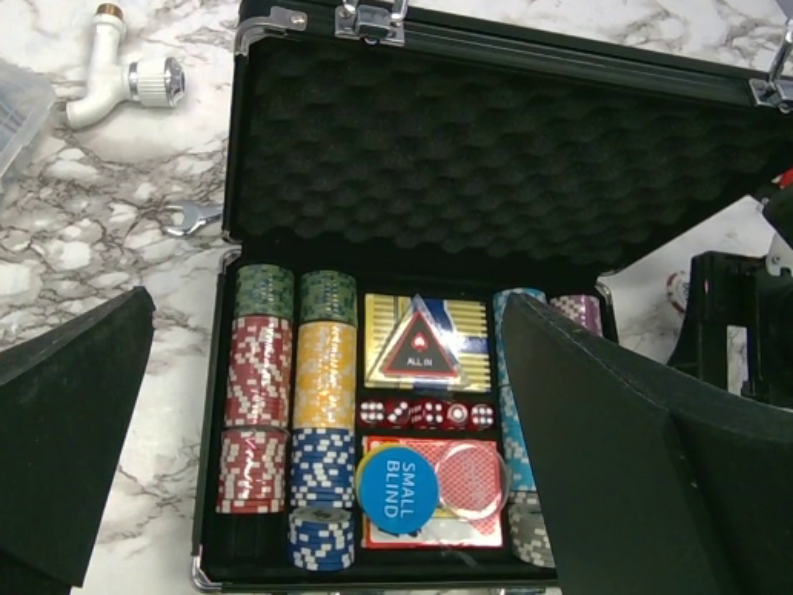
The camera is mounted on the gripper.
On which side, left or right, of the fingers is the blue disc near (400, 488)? Right.
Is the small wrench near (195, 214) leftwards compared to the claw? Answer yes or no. Yes.
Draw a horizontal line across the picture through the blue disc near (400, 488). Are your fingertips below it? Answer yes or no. No.
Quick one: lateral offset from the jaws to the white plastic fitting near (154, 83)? Left by 14.2 cm.
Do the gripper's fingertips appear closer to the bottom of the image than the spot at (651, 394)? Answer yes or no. No.
